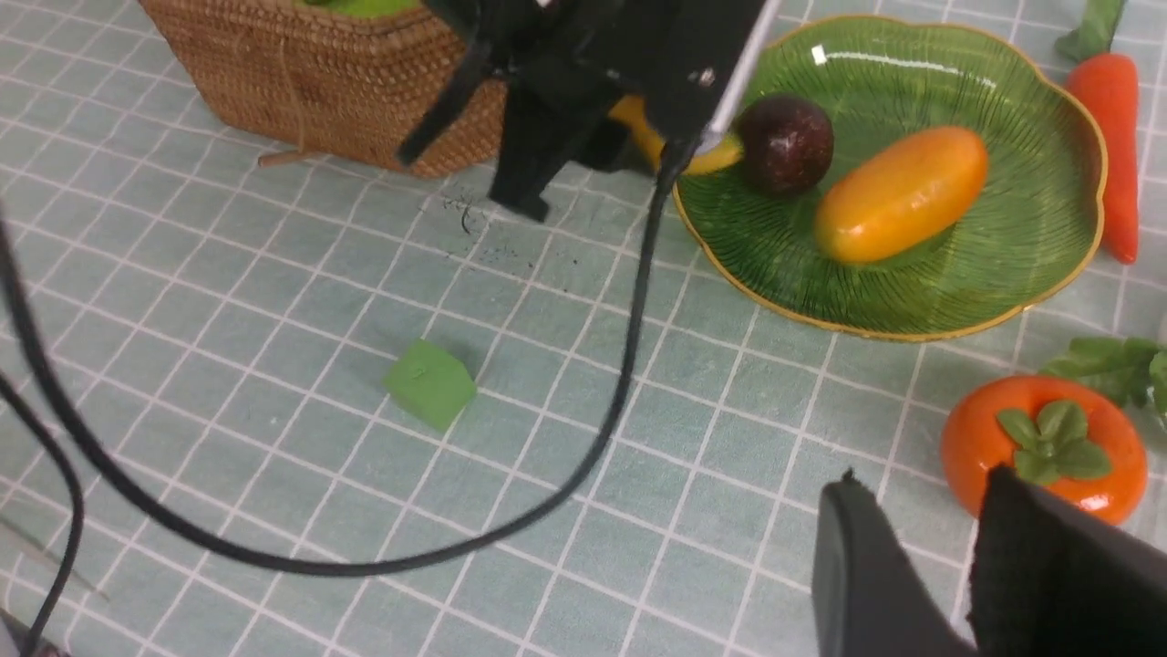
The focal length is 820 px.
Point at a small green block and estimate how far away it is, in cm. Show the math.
Location: (428, 382)
Edges: (399, 356), (463, 411)
Span in the image = √((463 − 399)² + (411 − 356)²) = 84 px
Physical span ≈ 4.9 cm
Distance = focal length × physical span / span in the image = 820 × 4.9 / 84 = 47.8 cm
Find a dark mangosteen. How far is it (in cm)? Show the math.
Location: (785, 144)
Edges: (780, 93), (793, 196)
Span in the image = √((793 − 780)² + (196 − 93)²) = 104 px
Physical span ≈ 6.2 cm
Distance = focal length × physical span / span in the image = 820 × 6.2 / 104 = 48.9 cm
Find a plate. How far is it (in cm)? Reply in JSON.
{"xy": [1022, 227], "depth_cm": 50.6}
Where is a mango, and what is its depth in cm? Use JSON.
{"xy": [898, 193], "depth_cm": 46.1}
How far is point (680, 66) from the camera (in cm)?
30.6
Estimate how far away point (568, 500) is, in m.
0.463
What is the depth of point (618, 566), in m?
0.441
